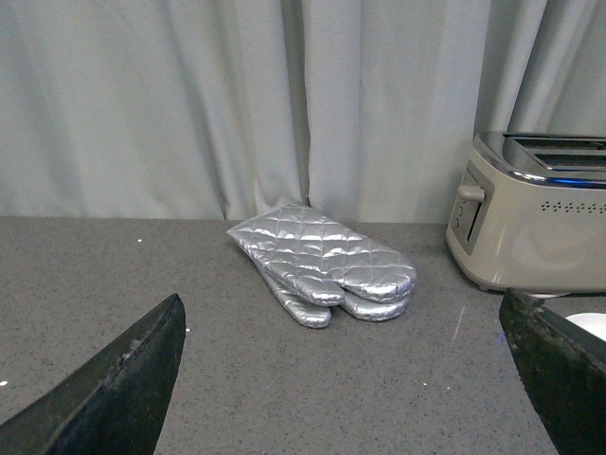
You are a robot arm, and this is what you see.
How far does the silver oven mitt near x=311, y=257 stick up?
As it sits, the silver oven mitt near x=311, y=257 is 5.0 cm tall.
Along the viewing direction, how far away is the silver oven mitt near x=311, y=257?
Looking through the camera, the silver oven mitt near x=311, y=257 is about 54.4 cm away.
